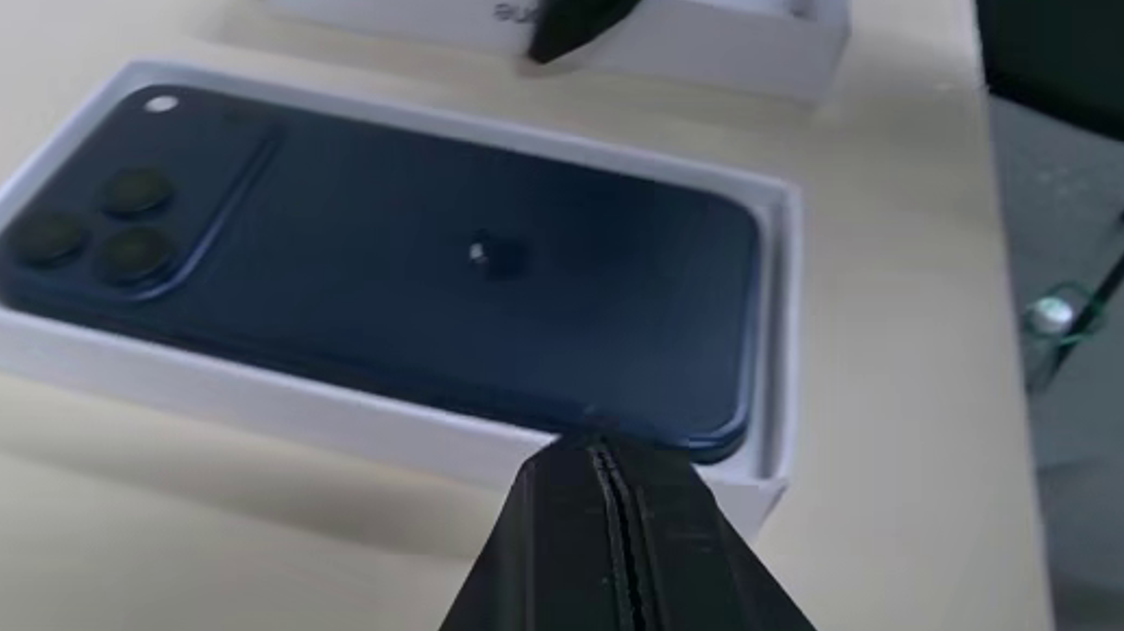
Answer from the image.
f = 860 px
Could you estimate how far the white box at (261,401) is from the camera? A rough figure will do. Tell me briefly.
16 cm from the camera.
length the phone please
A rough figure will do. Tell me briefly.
Maybe 15 cm.
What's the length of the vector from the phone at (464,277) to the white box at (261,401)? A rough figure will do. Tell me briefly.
5 cm
